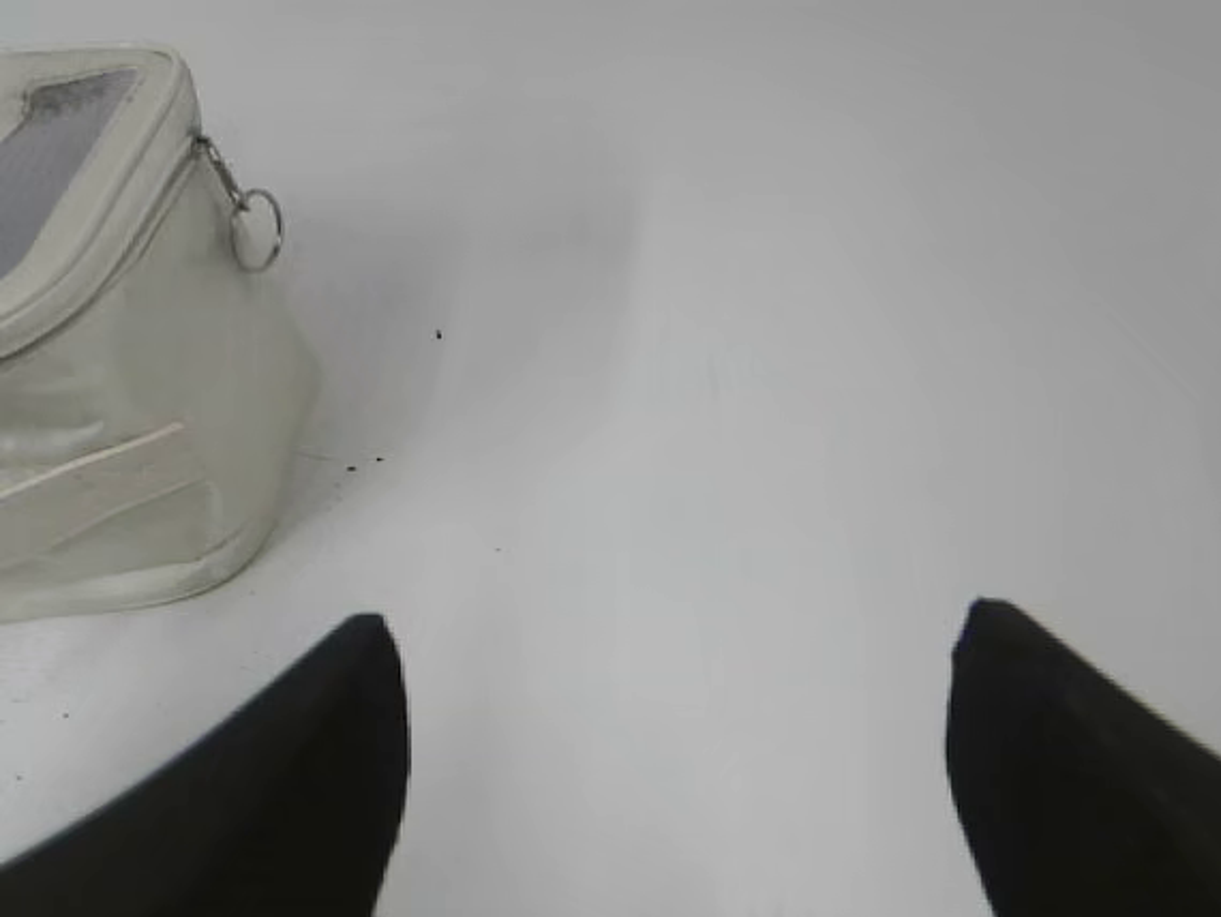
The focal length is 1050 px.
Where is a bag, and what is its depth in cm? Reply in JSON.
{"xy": [116, 410], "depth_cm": 31.6}
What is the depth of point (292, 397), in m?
0.427
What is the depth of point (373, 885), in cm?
11.1
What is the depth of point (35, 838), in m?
0.339
